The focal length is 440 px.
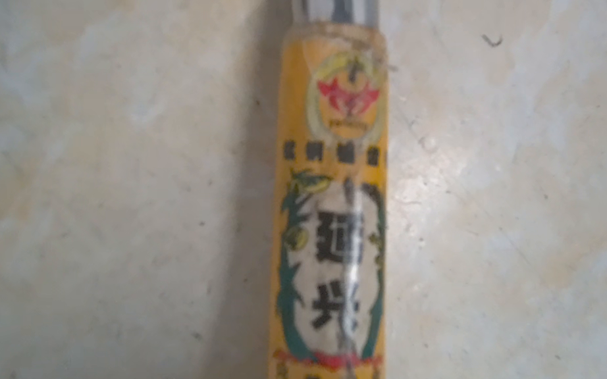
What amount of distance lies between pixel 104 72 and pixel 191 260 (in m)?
0.04

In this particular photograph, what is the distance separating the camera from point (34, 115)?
0.253 ft

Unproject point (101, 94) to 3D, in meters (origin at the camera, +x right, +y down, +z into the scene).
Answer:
(-0.036, -0.016, 0.080)

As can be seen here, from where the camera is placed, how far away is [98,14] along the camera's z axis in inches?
3.06

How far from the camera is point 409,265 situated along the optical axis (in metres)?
0.10

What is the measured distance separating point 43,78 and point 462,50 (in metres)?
0.09

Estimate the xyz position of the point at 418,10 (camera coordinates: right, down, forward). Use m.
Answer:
(0.025, -0.037, 0.096)

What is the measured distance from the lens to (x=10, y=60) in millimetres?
75

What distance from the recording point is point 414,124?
0.10 metres

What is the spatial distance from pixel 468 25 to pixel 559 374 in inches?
3.61

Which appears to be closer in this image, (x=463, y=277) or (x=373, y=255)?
(x=373, y=255)

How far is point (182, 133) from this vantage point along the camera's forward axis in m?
0.09

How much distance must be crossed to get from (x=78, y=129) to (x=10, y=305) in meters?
0.03

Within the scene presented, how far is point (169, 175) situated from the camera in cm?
8.5

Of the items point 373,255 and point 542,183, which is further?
point 542,183

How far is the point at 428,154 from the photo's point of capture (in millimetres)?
101

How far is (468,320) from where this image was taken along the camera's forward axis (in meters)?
0.11

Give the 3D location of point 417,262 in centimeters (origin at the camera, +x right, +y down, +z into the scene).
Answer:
(2.7, 1.6, 10.4)

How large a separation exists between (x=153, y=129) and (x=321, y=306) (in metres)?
0.04

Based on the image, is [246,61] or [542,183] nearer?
[246,61]

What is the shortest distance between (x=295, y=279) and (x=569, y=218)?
0.272 feet
